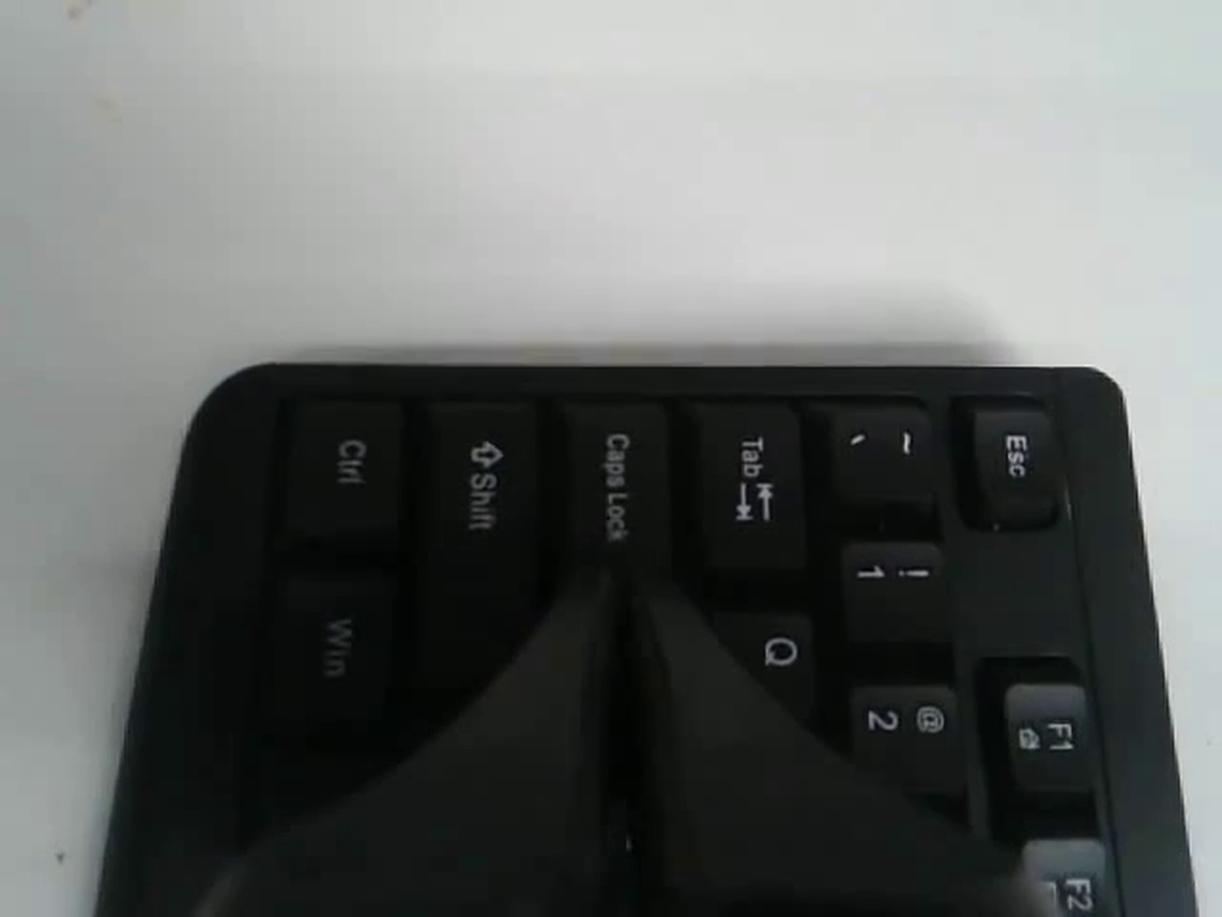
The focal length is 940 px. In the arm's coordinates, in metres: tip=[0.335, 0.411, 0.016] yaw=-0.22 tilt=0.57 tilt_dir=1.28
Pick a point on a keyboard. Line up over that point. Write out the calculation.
Keyboard: pixel (898, 545)
Going straight down, the gripper lands at: (607, 673)
Offset right in the image ≈ 0.039 m
Offset up in the image ≈ 0.019 m
Image right, in the arm's axes = (cos(yaw), sin(yaw)) = (cos(-0.22), sin(-0.22)) = (0.976, -0.218)
Image up, in the arm's axes = (-sin(yaw), cos(yaw)) = (0.218, 0.976)
Move = offset right × image right + offset up × image up = 0.039 × (0.976, -0.218) + 0.019 × (0.218, 0.976) = (0.042, 0.010) m
Goal = tip + move = (0.335, 0.411) + (0.042, 0.010) = (0.377, 0.421) m
Distance to move = √(0.042² + 0.010²) = 0.043 m
Lined up already (within 0.02 m)? 0.043 ≥ 0.02, so no
